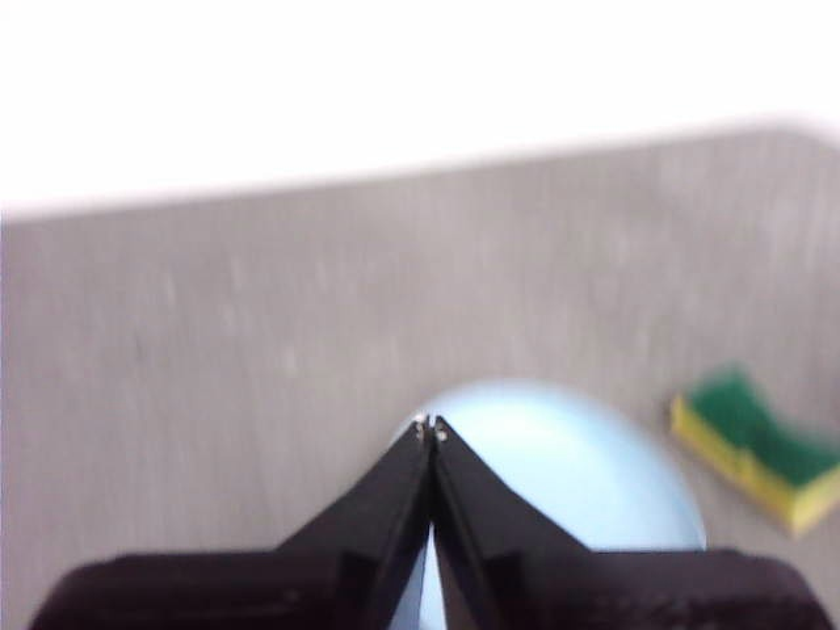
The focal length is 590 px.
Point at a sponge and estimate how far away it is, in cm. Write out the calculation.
Position in the image: (763, 445)
Opposite edges: (730, 482), (781, 420)
Size in the image = √((781 − 730)² + (482 − 420)²) = 80 px
Real size ≈ 5.5 cm
Distance = focal length × real size / size in the image = 590 × 5.5 / 80 = 40.6 cm
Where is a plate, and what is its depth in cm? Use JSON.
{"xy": [566, 467], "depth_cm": 40.8}
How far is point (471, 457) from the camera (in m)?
0.109
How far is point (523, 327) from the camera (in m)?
0.539
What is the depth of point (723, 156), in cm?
85.0
